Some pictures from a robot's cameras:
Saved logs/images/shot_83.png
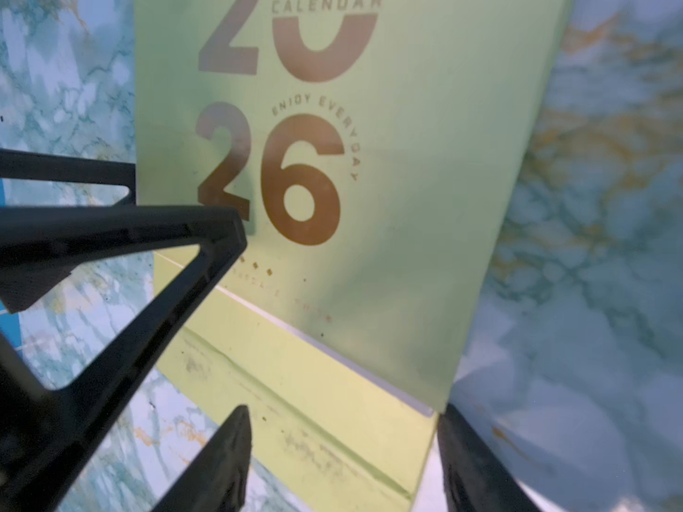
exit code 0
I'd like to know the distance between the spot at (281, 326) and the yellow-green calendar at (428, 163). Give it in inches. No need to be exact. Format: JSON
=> {"estimate_in": 3}
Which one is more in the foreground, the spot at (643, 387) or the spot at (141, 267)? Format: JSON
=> {"estimate": "spot at (643, 387)"}
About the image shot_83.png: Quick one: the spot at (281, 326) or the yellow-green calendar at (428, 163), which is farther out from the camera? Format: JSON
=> {"estimate": "spot at (281, 326)"}
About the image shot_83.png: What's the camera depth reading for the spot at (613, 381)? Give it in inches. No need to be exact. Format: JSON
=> {"estimate_in": 3}
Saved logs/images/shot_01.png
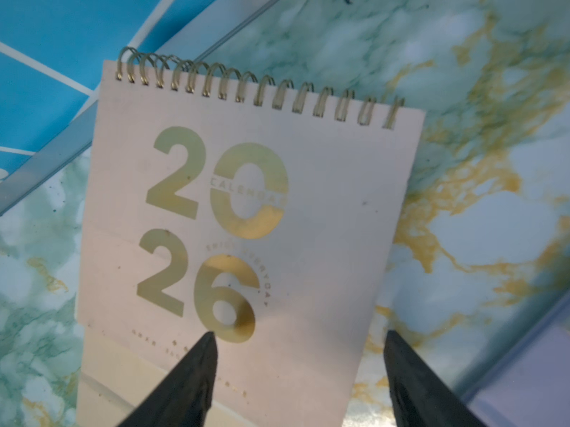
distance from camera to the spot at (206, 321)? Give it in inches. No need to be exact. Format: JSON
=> {"estimate_in": 4}
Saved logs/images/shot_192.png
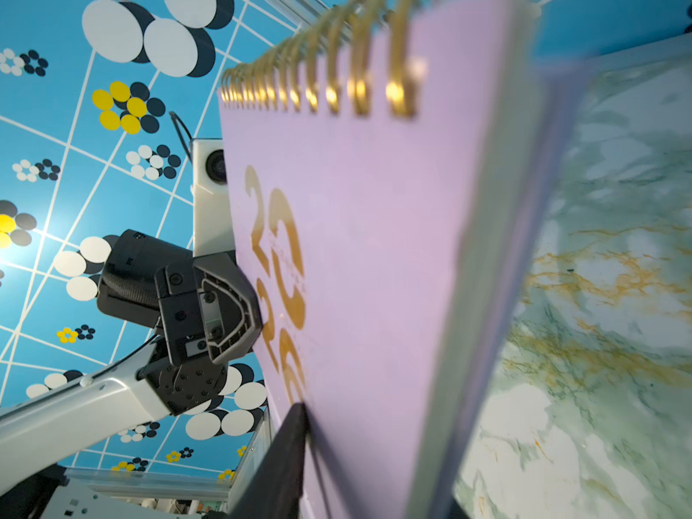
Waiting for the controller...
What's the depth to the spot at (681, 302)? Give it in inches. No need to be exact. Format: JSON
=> {"estimate_in": 8}
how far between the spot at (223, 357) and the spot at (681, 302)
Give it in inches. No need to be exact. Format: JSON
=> {"estimate_in": 12}
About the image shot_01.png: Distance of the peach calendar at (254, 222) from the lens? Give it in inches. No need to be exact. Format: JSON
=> {"estimate_in": 4}
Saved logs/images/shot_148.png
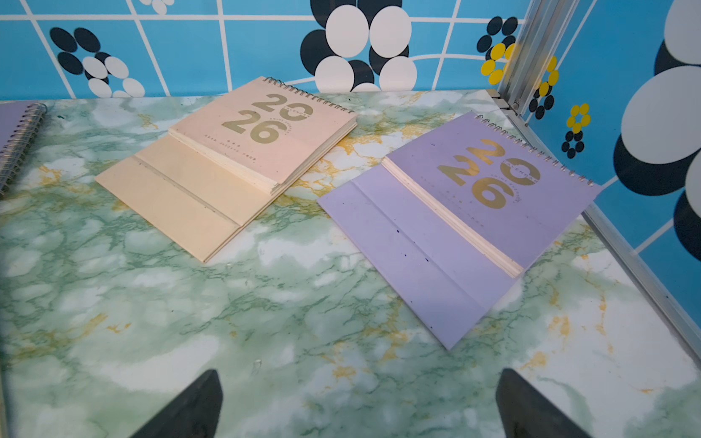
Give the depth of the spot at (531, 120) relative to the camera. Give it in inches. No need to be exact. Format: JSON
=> {"estimate_in": 17}
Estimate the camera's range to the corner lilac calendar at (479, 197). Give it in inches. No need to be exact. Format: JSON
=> {"estimate_in": 10}
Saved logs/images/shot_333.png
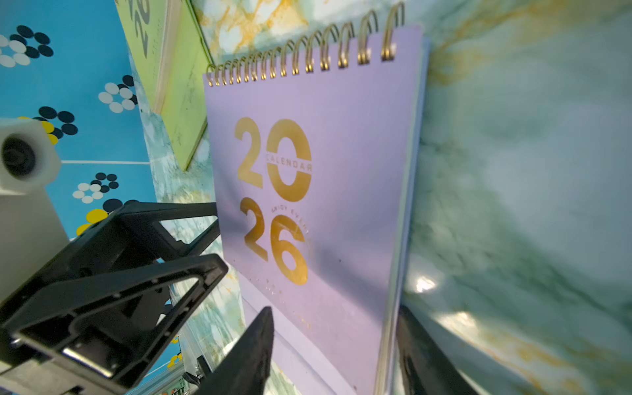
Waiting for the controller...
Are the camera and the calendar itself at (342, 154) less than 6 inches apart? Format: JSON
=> {"estimate": true}
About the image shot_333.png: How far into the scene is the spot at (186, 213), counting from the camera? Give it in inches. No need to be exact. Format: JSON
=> {"estimate_in": 7}
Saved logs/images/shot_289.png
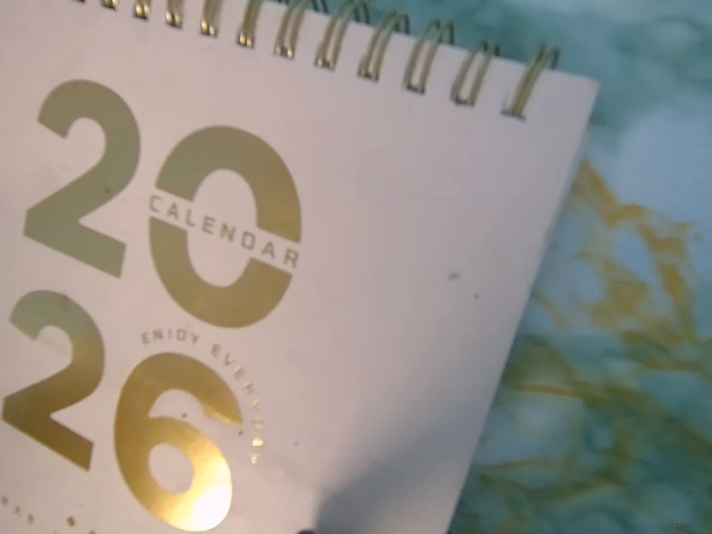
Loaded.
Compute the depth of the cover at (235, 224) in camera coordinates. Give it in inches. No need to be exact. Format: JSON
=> {"estimate_in": 4}
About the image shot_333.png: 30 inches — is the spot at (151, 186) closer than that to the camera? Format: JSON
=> {"estimate": true}
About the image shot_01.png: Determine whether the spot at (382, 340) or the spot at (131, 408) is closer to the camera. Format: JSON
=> {"estimate": "spot at (382, 340)"}
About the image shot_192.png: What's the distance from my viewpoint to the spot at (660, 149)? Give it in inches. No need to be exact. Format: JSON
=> {"estimate_in": 9}
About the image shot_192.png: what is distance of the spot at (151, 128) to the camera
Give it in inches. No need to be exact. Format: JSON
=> {"estimate_in": 20}
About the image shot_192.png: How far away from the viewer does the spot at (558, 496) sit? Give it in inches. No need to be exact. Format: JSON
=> {"estimate_in": 8}
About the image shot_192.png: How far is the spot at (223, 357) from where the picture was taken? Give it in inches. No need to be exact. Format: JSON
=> {"estimate_in": 7}
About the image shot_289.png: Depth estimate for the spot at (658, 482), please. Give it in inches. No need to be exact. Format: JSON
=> {"estimate_in": 3}
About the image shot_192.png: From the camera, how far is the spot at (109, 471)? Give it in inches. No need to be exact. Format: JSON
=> {"estimate_in": 27}
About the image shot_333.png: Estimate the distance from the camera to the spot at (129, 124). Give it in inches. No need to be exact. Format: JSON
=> {"estimate_in": 17}
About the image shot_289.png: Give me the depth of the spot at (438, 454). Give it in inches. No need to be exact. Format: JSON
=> {"estimate_in": 3}
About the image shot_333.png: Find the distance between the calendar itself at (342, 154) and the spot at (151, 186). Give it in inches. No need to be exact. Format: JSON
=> {"estimate_in": 21}
